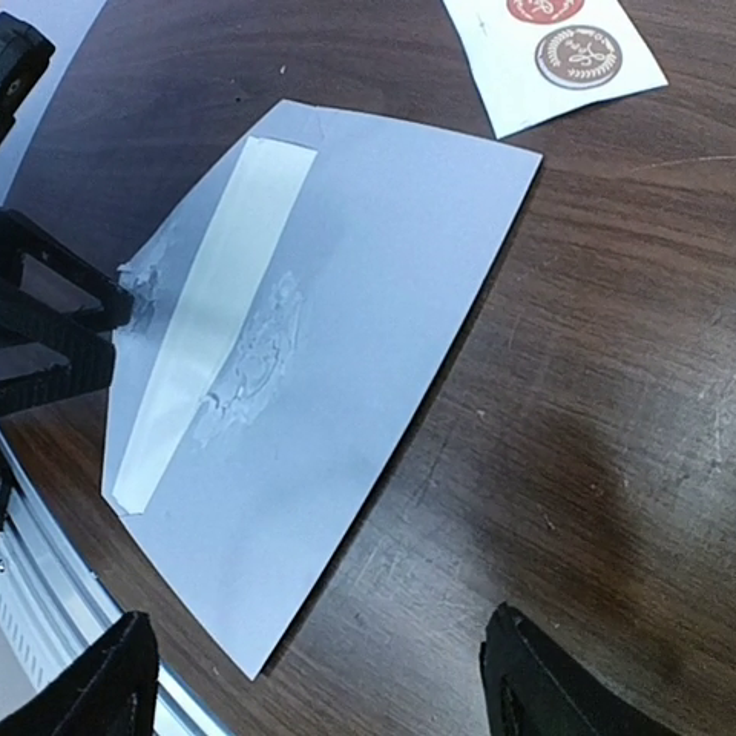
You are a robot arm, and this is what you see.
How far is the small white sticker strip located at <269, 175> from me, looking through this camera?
0.224 metres
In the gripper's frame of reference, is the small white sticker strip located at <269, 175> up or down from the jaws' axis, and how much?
up: 0.075 metres
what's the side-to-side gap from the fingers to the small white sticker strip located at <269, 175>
left: 0.022 metres
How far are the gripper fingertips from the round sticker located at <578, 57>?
0.198 metres
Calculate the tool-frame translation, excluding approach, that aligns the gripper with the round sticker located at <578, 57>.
right: 0.094 metres, up: 0.129 metres
